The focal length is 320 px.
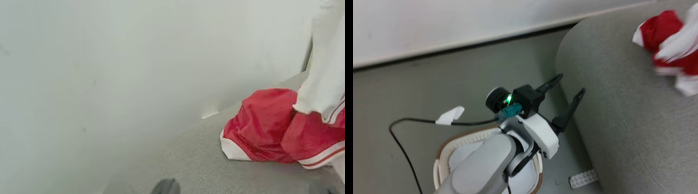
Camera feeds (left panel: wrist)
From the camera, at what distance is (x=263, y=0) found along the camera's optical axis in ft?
3.510

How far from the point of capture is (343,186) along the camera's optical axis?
393mm

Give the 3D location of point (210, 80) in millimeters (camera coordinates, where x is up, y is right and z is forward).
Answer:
(48, 113, 989)

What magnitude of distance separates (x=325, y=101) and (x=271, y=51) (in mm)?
1025

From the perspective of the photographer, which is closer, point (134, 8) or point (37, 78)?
point (37, 78)

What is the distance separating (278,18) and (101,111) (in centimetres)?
79.3

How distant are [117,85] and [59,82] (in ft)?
0.437

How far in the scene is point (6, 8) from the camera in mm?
519

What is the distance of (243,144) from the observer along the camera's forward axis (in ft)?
1.474

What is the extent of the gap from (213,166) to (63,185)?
0.386m

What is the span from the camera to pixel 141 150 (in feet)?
2.803

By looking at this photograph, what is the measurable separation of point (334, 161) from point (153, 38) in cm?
50.2

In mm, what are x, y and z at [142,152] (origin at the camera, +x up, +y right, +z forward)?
(-143, -77, 857)

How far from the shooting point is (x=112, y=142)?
0.760 metres

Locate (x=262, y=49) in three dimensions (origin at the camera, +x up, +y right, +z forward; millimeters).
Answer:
(176, 332, 1202)

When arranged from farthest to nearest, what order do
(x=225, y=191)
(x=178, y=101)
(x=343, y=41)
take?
(x=178, y=101), (x=225, y=191), (x=343, y=41)

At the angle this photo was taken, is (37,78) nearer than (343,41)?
No

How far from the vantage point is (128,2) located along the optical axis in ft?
2.222

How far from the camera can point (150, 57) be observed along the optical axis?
2.532ft

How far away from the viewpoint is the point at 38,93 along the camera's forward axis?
0.592m

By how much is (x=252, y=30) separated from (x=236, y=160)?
737 millimetres

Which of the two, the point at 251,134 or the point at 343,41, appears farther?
the point at 251,134

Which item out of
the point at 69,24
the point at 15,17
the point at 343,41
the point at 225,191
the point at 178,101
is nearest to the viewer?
the point at 343,41
